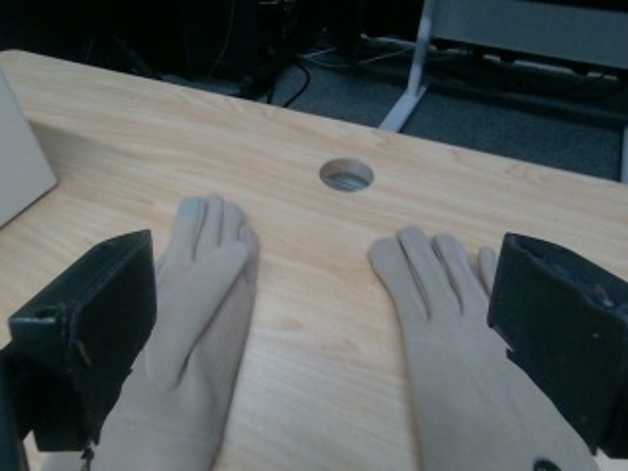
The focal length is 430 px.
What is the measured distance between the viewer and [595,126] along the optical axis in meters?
1.579

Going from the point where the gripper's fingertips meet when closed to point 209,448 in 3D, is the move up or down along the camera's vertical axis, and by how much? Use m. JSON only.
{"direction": "down", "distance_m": 0.109}

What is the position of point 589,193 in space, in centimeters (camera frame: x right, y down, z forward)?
(23.9, -3.7, 38.8)

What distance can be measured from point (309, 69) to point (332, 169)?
1596mm

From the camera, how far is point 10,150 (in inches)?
12.55

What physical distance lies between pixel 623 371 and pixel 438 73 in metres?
1.940

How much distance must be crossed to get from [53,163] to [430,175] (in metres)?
0.357

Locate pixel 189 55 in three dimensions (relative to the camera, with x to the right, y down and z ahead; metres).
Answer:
(-0.453, -0.654, 1.516)

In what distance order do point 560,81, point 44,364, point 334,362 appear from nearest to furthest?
point 44,364
point 334,362
point 560,81

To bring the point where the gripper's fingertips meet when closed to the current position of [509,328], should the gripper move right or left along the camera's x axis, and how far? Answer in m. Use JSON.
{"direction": "right", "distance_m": 0.040}

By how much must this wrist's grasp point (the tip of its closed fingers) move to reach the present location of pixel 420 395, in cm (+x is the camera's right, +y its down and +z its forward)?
(5.9, 8.2, 12.9)

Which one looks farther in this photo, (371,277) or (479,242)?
(479,242)

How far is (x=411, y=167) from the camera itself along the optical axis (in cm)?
40.7

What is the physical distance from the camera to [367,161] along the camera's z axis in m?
0.410

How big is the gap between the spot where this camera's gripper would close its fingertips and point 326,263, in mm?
209

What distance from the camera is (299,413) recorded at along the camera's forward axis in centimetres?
24.3

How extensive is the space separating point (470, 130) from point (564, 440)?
1.447 metres

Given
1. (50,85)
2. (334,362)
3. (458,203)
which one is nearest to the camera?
(334,362)

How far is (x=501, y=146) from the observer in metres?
1.471

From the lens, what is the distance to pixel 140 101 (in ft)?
1.569

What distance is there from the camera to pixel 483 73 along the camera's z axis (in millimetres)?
1826

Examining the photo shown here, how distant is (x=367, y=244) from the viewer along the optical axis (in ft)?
1.104

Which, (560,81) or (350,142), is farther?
(560,81)

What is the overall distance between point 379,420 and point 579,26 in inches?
60.14

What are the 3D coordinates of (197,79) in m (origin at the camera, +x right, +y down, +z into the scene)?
(-0.454, -0.607, 1.624)

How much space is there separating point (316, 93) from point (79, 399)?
1.771 m

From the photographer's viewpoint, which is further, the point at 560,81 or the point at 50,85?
the point at 560,81
